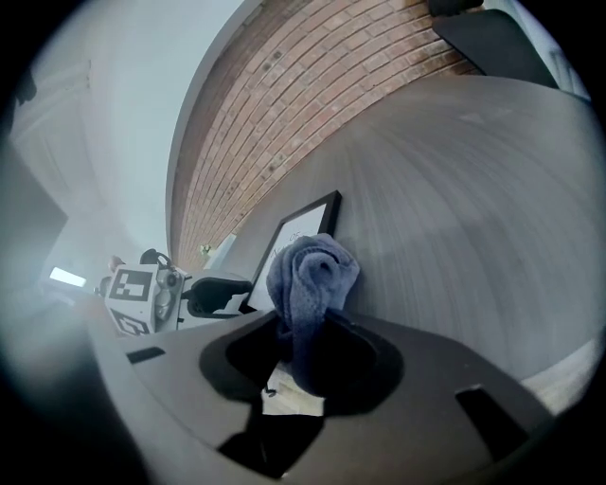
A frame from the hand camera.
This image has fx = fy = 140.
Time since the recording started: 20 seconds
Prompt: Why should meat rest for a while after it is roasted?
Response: Resting lets the juices settle back through the meat so it stays moist when cut.

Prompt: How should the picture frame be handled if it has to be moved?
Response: Gently, holding it by its edges.

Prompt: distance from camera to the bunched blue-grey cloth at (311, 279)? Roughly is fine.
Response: Roughly 10 cm.

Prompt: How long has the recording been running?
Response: 20 seconds.

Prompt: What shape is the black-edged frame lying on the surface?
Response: It is rectangular.

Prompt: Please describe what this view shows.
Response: A gripper is holding a bunched blue-grey cloth above a grey surface, with a black-edged frame lying nearby. Another device with black-and-white square markers is on the left. A brick wall runs along the background.

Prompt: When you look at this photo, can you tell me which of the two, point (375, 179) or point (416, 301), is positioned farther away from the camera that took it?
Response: It would be point (375, 179).

